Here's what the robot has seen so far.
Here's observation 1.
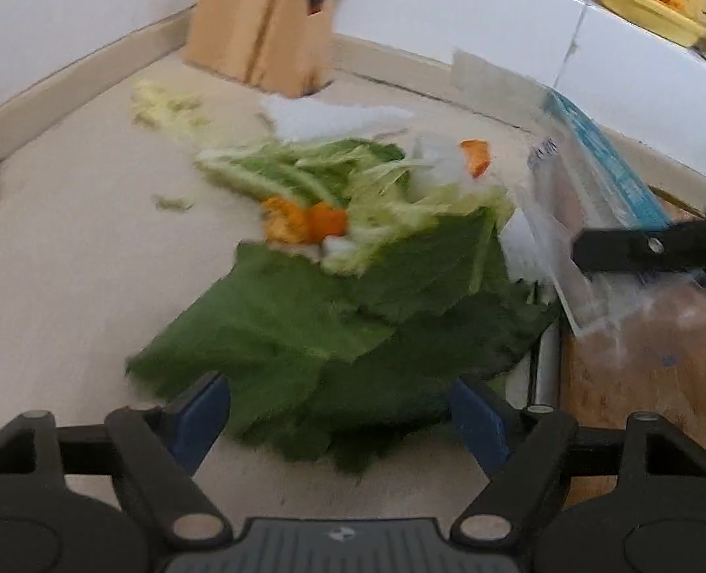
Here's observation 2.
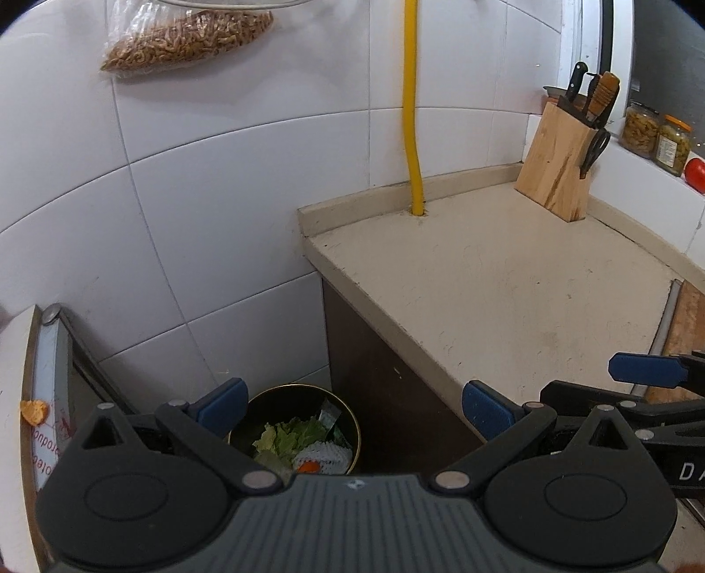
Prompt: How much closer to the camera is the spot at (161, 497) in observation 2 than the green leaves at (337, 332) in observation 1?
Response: 22.2 cm

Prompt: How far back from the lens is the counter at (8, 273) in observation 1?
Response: 25.5 cm

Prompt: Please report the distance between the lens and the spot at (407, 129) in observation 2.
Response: 43.9 cm

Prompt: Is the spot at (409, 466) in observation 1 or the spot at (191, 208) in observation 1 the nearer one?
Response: the spot at (409, 466) in observation 1

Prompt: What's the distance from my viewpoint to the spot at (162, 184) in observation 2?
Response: 31.6 cm

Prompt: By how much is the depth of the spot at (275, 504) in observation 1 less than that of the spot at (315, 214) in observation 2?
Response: 24.0 cm

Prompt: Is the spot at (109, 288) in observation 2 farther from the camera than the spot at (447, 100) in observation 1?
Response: no

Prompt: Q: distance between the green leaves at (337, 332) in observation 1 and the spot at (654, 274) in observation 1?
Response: 16.6 cm

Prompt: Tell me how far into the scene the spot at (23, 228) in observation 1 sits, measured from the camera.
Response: 28.1 cm

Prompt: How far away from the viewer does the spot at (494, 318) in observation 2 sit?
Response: 32.8 cm

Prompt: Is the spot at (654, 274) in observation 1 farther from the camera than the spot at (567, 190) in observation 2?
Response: no

